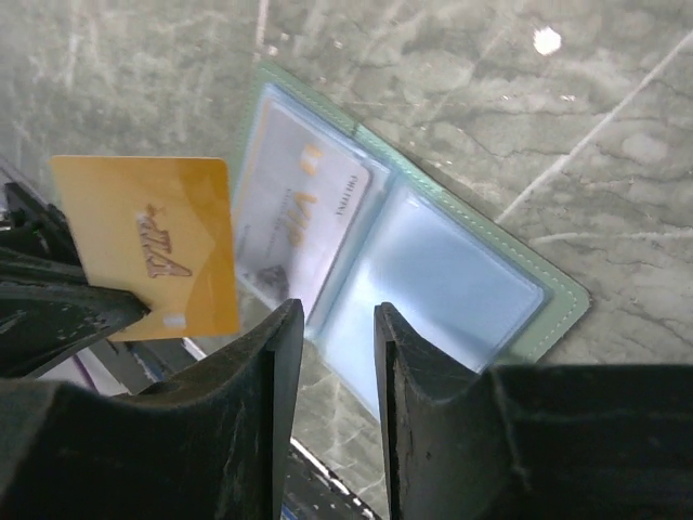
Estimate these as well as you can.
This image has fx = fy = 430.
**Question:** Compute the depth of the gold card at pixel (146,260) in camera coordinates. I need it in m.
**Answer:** Approximately 0.159 m.

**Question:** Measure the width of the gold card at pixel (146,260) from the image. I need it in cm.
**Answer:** Approximately 5.5 cm.

